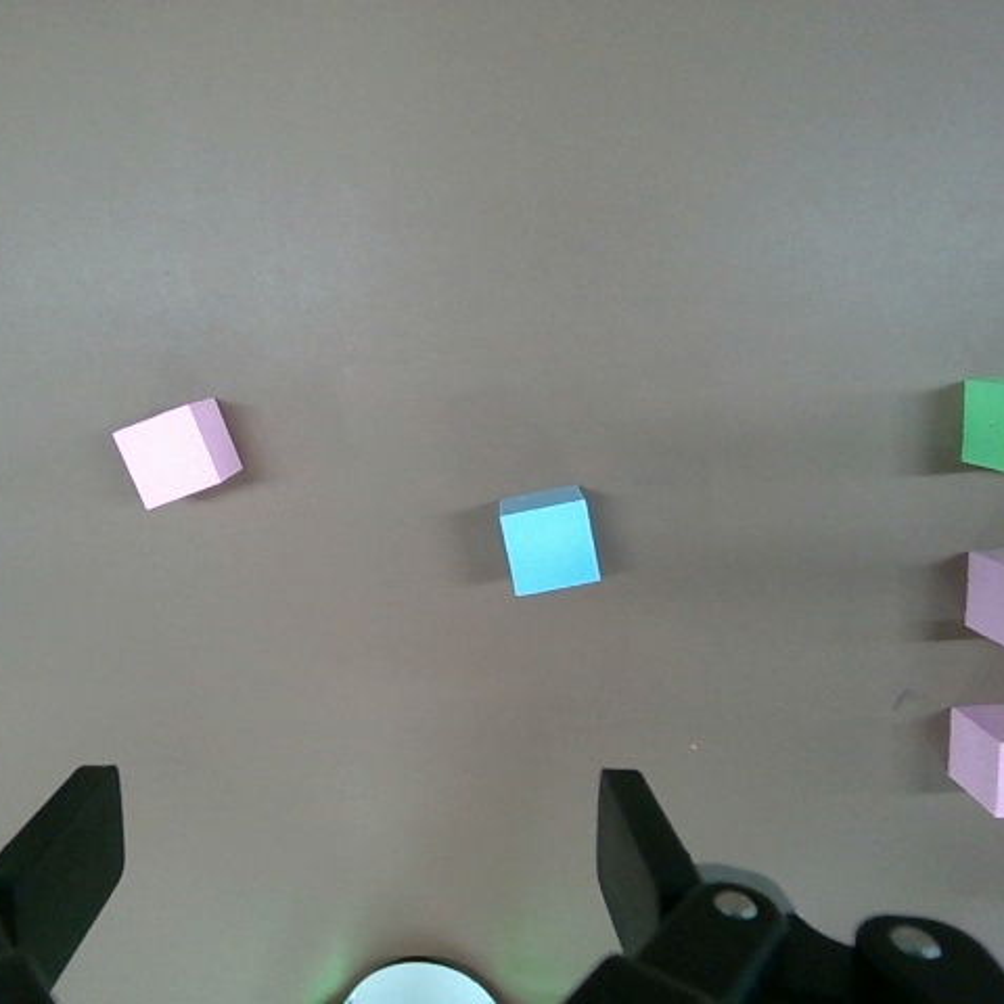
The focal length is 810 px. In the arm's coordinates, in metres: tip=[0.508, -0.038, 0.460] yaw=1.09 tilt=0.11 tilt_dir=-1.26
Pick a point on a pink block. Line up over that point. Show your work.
Pink block: at (178, 450)
Spot straight below the gripper: (445, 489)
Gap right in the image ≈ -0.185 m
Gap up in the image ≈ 0.038 m
Image right, in the arm's axes = (cos(yaw), sin(yaw)) = (cos(1.09), sin(1.09)) = (0.462, 0.887)
Image up, in the arm's axes = (-sin(yaw), cos(yaw)) = (-0.887, 0.462)
Move = gap right × image right + gap up × image up = -0.185 × (0.462, 0.887) + 0.038 × (-0.887, 0.462) = (-0.119, -0.147) m
Goal = tip + move = (0.508, -0.038) + (-0.119, -0.147) = (0.389, -0.185) m
Length of the move = √((-0.119)² + (-0.147)²) = 0.189 m
Already lined up (within 0.02 m)? 0.189 ≥ 0.02, so no
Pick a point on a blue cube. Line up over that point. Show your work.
Blue cube: at (544, 523)
Spot straight below the gripper: (445, 489)
Gap right in the image ≈ 0.071 m
Gap up in the image ≈ -0.016 m
Image right, in the arm's axes = (cos(yaw), sin(yaw)) = (cos(1.09), sin(1.09)) = (0.462, 0.887)
Image up, in the arm's axes = (-sin(yaw), cos(yaw)) = (-0.887, 0.462)
Move = gap right × image right + gap up × image up = 0.071 × (0.462, 0.887) + (-0.016) × (-0.887, 0.462) = (0.047, 0.056) m
Goal = tip + move = (0.508, -0.038) + (0.047, 0.056) = (0.555, 0.018) m
Length of the move = √(0.047² + 0.056²) = 0.073 m
Already lined up (within 0.02 m)? 0.073 ≥ 0.02, so no
